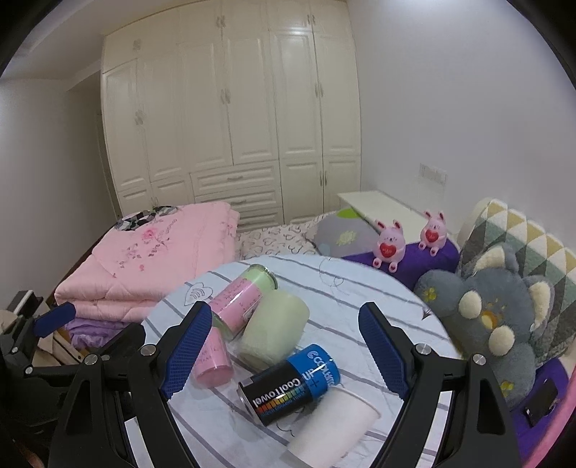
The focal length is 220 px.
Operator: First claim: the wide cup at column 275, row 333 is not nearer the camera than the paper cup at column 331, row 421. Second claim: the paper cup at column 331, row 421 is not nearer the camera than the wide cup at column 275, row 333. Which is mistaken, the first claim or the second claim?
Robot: the second claim
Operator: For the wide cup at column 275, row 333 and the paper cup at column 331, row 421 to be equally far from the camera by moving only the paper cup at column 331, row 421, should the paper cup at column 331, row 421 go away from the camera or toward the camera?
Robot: away from the camera
